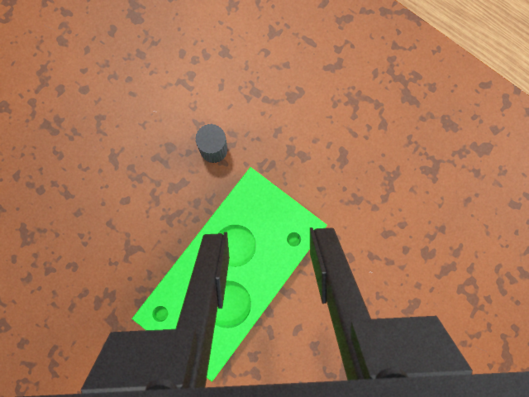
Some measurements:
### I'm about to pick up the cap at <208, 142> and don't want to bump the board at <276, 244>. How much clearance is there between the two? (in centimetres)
1.9 cm

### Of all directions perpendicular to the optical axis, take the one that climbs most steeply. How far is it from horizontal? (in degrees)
8 deg

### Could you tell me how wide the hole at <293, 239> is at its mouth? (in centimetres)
0.9 cm

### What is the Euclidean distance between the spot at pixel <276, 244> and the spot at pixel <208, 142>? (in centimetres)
7.4 cm

